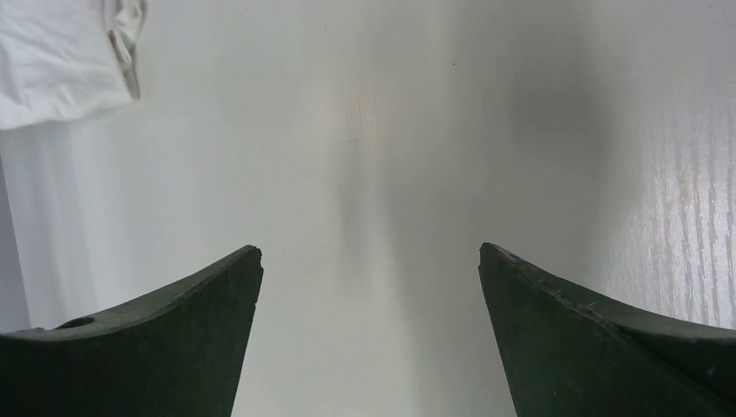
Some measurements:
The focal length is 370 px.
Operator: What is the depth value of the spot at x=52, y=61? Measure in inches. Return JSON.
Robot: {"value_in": 14.3}
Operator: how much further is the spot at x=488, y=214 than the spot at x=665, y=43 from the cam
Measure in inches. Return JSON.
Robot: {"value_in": 1.8}
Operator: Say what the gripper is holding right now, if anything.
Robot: Nothing
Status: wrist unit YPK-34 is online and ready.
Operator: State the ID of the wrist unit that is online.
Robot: The wrist unit that is online is YPK-34.
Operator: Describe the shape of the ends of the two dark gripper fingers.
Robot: Tapered, angled tips
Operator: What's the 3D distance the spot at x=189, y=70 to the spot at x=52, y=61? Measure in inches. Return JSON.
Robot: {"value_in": 6.7}
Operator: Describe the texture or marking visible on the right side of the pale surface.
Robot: Faint vertical streaks
